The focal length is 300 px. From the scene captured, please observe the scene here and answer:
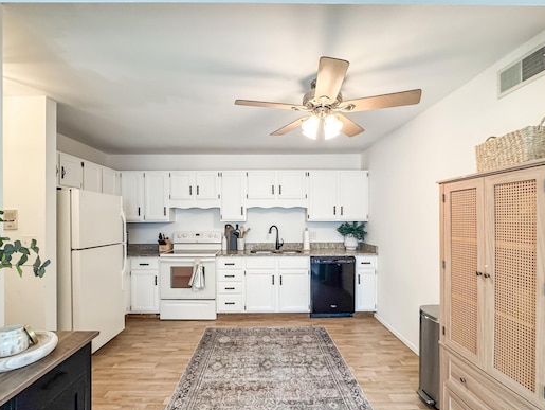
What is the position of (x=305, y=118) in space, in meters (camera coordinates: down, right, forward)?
(-0.66, 0.25, 2.34)

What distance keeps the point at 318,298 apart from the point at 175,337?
1.98m

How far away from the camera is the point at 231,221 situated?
15.2 feet

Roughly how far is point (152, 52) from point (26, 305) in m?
2.21

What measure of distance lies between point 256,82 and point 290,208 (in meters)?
2.70

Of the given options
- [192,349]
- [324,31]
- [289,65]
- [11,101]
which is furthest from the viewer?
[192,349]

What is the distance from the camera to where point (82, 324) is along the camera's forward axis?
2689 mm

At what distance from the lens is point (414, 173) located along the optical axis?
10.7 ft

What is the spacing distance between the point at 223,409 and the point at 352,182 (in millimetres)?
3511

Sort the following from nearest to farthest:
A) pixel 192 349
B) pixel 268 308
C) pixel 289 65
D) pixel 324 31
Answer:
pixel 324 31, pixel 289 65, pixel 192 349, pixel 268 308

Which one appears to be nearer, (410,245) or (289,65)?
(289,65)

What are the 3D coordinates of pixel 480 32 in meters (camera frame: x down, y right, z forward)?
(-0.98, 1.19, 1.79)

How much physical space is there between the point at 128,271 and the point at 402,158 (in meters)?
3.91

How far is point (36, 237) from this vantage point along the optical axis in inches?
94.9

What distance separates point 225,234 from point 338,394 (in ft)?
9.45

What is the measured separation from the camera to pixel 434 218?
2.83 meters

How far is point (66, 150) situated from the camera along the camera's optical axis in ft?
12.1

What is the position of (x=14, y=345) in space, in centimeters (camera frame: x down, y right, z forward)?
(53, -96, 105)

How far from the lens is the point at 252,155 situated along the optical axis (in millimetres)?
4872

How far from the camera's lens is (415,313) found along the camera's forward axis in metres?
3.13

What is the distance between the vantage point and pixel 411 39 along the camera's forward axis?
1.83m

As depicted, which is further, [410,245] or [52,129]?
[410,245]

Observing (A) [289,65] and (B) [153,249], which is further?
(B) [153,249]
